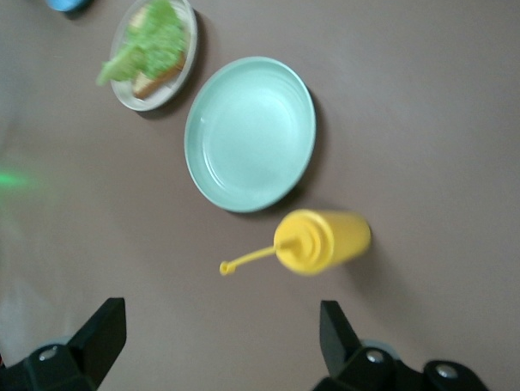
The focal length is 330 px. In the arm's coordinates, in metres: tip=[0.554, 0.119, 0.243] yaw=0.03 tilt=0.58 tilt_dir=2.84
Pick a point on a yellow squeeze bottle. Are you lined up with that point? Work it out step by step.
Yellow squeeze bottle: at (315, 241)
Where the gripper would land: (301, 272)
Gap right in the image: about 0.011 m
Gap up in the image: about 0.024 m
Image right, in the arm's axes = (cos(yaw), sin(yaw)) = (cos(0.03), sin(0.03)) = (1.000, 0.030)
Image up, in the arm's axes = (-sin(yaw), cos(yaw)) = (-0.030, 1.000)
Move = gap right * image right + gap up * image up = 0.011 * (1.000, 0.030) + 0.024 * (-0.030, 1.000) = (0.010, 0.024) m
Target = tip + move = (0.554, 0.119) + (0.010, 0.024) = (0.564, 0.143) m
Length of the move = sqrt(0.010^2 + 0.024^2) = 0.026 m
Lined up (within 0.02 m)? 0.026 >= 0.02, so no
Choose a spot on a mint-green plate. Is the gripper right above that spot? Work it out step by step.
Mint-green plate: at (250, 133)
Where the gripper would land: (301, 272)
Gap right in the image: about -0.129 m
Gap up in the image: about 0.147 m
Image right, in the arm's axes = (cos(yaw), sin(yaw)) = (cos(0.03), sin(0.03)) = (1.000, 0.030)
Image up, in the arm's axes = (-sin(yaw), cos(yaw)) = (-0.030, 1.000)
Move = gap right * image right + gap up * image up = -0.129 * (1.000, 0.030) + 0.147 * (-0.030, 1.000) = (-0.133, 0.143) m
Target = tip + move = (0.554, 0.119) + (-0.133, 0.143) = (0.421, 0.262) m
Length of the move = sqrt((-0.133)^2 + 0.143^2) = 0.195 m
Lined up (within 0.02 m)? 0.195 >= 0.02, so no
